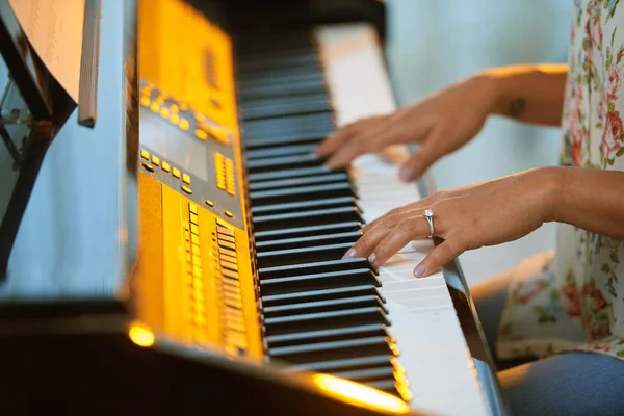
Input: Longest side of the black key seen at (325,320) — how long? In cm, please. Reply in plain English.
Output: 9 cm.
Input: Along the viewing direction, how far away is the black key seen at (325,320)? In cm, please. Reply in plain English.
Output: Its depth is about 97 cm.
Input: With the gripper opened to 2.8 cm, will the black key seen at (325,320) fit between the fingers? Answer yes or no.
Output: Yes
